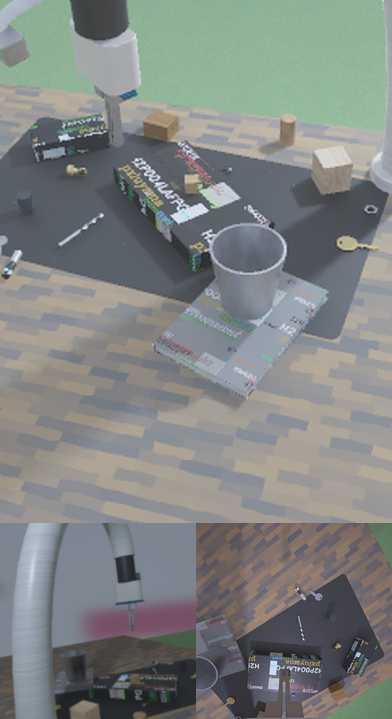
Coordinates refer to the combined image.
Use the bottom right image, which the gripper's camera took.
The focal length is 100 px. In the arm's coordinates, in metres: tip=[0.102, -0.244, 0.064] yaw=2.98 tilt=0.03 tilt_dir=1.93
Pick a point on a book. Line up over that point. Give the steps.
Book: at (214, 638)
Where the gripper would land: (283, 640)
Error right in the image ≈ -0.202 m
Error up in the image ≈ 0.011 m
Image right, in the arm's axes = (cos(yaw), sin(yaw)) = (cos(2.98), sin(2.98)) = (-0.987, 0.161)
Image up, in the arm's axes = (-sin(yaw), cos(yaw)) = (-0.161, -0.987)
Move = error right * image right + error up * image up = -0.202 * (-0.987, 0.161) + 0.011 * (-0.161, -0.987) = (0.198, -0.043) m
Target = tip + move = (0.102, -0.244) + (0.198, -0.043) = (0.300, -0.287) m
Length of the move = sqrt(0.198^2 + (-0.043)^2) = 0.203 m
Already lined up (within 0.02 m)? 0.203 >= 0.02, so no
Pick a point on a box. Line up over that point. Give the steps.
Box: at (297, 665)
Where the gripper would land: (283, 640)
Error right in the image ≈ 0.041 m
Error up in the image ≈ -0.070 m
Image right, in the arm's axes = (cos(yaw), sin(yaw)) = (cos(2.98), sin(2.98)) = (-0.987, 0.161)
Image up, in the arm's axes = (-sin(yaw), cos(yaw)) = (-0.161, -0.987)
Move = error right * image right + error up * image up = 0.041 * (-0.987, 0.161) + (-0.070) * (-0.161, -0.987) = (-0.029, 0.076) m
Target = tip + move = (0.102, -0.244) + (-0.029, 0.076) = (0.073, -0.168) m
Length of the move = sqrt((-0.029)^2 + 0.076^2) = 0.081 m
Already lined up (within 0.02 m)? 0.081 >= 0.02, so no
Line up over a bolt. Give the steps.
Bolt: at (336, 646)
Where the gripper would land: (283, 640)
Error right in the image ≈ 0.165 m
Error up in the image ≈ -0.017 m
Image right, in the arm's axes = (cos(yaw), sin(yaw)) = (cos(2.98), sin(2.98)) = (-0.987, 0.161)
Image up, in the arm's axes = (-sin(yaw), cos(yaw)) = (-0.161, -0.987)
Move = error right * image right + error up * image up = 0.165 * (-0.987, 0.161) + (-0.017) * (-0.161, -0.987) = (-0.160, 0.043) m
Target = tip + move = (0.102, -0.244) + (-0.160, 0.043) = (-0.058, -0.201) m
Length of the move = sqrt((-0.160)^2 + 0.043^2) = 0.166 m
Already lined up (within 0.02 m)? 0.166 >= 0.02, so no
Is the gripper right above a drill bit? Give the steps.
Drill bit: at (301, 627)
Where the gripper would land: (283, 640)
Error right in the image ≈ 0.052 m
Error up in the image ≈ 0.042 m
Image right, in the arm's axes = (cos(yaw), sin(yaw)) = (cos(2.98), sin(2.98)) = (-0.987, 0.161)
Image up, in the arm's axes = (-sin(yaw), cos(yaw)) = (-0.161, -0.987)
Move = error right * image right + error up * image up = 0.052 * (-0.987, 0.161) + 0.042 * (-0.161, -0.987) = (-0.058, -0.033) m
Target = tip + move = (0.102, -0.244) + (-0.058, -0.033) = (0.044, -0.277) m
Length of the move = sqrt((-0.058)^2 + (-0.033)^2) = 0.067 m
Lined up (within 0.02 m)? 0.067 >= 0.02, so no
